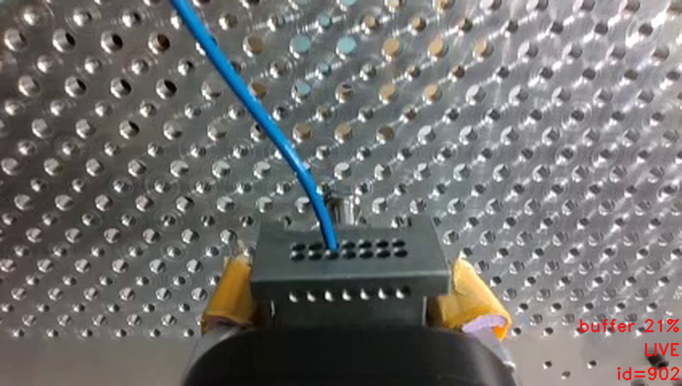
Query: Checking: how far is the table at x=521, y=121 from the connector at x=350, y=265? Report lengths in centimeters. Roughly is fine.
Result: 16
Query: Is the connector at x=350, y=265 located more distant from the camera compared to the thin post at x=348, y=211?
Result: no
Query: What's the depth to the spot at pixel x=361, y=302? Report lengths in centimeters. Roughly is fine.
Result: 11
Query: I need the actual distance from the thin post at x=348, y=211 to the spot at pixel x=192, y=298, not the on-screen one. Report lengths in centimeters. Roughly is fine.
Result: 11
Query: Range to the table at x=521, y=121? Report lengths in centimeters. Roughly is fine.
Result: 23
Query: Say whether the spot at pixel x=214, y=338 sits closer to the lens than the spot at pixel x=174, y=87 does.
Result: yes
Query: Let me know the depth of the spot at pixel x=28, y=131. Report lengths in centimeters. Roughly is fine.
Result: 23
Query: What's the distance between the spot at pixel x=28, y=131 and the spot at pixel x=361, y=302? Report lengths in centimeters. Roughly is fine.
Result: 20
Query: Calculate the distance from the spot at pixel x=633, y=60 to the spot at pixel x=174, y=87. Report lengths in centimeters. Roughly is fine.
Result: 21
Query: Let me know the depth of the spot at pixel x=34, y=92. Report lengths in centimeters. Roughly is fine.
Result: 22
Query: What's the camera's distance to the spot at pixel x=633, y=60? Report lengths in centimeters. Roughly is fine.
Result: 22
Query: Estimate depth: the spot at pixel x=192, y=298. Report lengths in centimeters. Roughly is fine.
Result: 28
